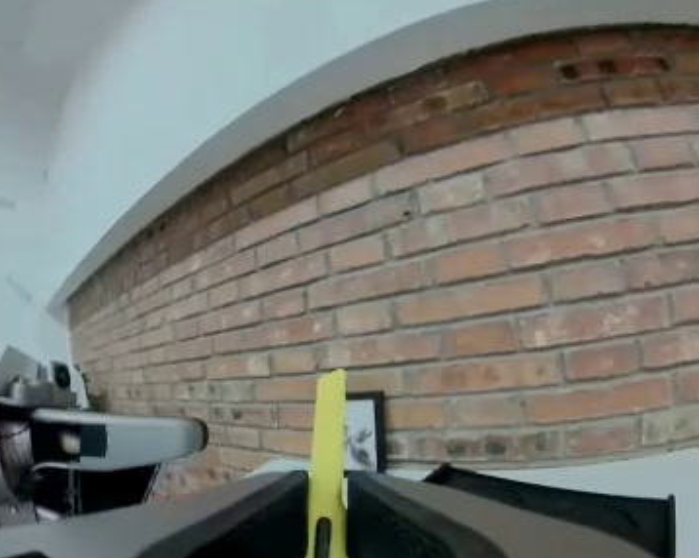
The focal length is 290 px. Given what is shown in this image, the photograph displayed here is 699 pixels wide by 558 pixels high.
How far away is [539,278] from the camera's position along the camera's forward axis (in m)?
0.40

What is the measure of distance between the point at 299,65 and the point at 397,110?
19.1 centimetres

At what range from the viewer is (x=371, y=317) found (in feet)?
1.68

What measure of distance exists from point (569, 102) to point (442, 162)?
0.790 feet

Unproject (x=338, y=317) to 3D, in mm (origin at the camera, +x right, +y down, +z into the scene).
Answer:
(-20, 70, 540)

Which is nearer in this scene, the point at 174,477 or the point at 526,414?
the point at 526,414

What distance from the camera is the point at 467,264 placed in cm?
45.1

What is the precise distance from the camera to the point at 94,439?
0.12 metres

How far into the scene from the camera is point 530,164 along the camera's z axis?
42.4cm

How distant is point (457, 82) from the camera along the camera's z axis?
487mm

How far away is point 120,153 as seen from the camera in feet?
2.55

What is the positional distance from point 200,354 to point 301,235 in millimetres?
427

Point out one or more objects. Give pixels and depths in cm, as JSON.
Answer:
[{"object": "utility knife", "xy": [327, 484], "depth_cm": 9.6}]

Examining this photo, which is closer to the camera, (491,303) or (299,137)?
(491,303)

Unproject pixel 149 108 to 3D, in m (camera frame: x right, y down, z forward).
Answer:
(-0.562, -0.519, 0.715)

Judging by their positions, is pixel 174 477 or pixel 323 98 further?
pixel 174 477

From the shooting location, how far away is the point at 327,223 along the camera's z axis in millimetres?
574

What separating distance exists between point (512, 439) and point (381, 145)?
55.0 centimetres
